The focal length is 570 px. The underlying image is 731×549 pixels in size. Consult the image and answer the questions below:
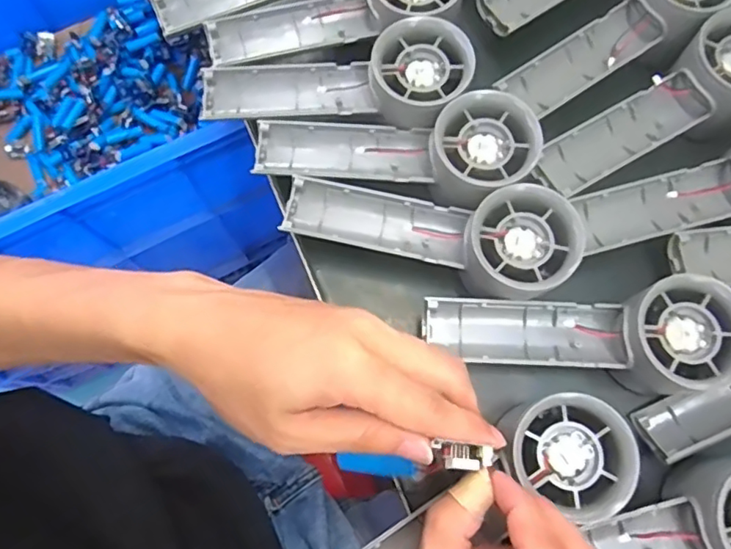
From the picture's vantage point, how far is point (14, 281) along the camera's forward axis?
0.289 metres

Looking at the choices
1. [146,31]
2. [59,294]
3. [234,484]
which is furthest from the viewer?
[146,31]

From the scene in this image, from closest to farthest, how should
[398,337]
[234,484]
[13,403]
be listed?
1. [398,337]
2. [13,403]
3. [234,484]

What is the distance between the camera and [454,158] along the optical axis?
319 mm

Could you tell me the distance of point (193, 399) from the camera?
49.4 centimetres

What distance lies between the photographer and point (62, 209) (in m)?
0.468

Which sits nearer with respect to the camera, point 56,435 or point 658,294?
point 658,294

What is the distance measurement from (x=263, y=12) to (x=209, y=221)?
30.6 centimetres

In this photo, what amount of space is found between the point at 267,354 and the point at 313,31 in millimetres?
226

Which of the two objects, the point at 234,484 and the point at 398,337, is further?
the point at 234,484

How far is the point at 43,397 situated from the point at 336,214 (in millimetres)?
224

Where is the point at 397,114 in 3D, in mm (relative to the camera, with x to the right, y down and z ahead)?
(19, -94, 335)

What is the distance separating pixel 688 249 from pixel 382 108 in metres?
0.191

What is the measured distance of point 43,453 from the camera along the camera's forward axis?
0.336 metres

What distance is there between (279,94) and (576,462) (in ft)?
0.873

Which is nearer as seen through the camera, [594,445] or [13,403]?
[594,445]

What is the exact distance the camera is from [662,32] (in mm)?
346

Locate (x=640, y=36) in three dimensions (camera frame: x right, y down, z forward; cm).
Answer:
(16.8, -14.6, 34.9)

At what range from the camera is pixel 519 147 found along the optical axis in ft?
1.026

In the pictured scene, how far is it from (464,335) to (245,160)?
1.071ft

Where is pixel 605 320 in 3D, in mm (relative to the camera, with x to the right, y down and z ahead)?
(131, 25, 311)

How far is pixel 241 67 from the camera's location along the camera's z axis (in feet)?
1.137

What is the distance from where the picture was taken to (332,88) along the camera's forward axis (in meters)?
0.344
